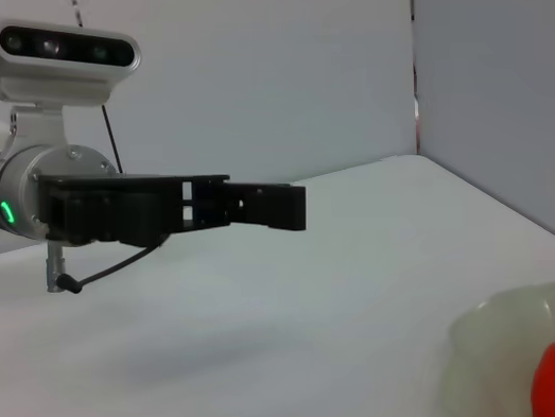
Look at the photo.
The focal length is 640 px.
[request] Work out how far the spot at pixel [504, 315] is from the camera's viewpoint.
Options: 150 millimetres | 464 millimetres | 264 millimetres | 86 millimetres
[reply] 464 millimetres
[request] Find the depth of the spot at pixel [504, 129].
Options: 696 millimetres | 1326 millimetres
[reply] 696 millimetres
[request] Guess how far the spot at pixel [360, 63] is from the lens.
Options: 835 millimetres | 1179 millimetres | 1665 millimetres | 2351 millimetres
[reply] 835 millimetres
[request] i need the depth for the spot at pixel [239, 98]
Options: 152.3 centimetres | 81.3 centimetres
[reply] 81.3 centimetres
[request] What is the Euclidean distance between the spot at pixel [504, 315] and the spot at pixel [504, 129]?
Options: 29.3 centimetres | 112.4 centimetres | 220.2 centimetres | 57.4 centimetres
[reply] 29.3 centimetres
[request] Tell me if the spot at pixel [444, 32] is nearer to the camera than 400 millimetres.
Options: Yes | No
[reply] No
